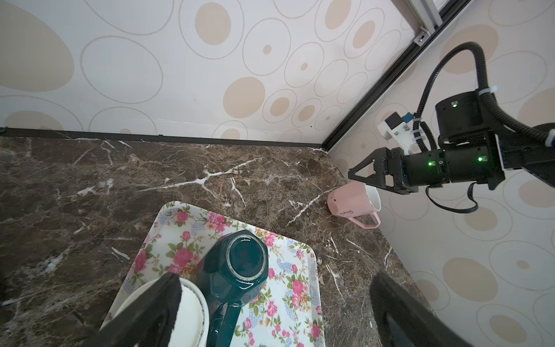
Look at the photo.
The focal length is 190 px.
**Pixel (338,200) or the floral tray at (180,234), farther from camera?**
Pixel (338,200).

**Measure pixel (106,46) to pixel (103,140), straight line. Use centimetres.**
~13.6 centimetres.

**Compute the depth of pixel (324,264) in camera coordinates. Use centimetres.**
~41.6 centimetres.

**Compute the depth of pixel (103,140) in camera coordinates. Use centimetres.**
~32.8 centimetres.

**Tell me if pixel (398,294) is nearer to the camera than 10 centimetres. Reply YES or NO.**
YES.

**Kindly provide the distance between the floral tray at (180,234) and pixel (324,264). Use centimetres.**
~29.2 centimetres.

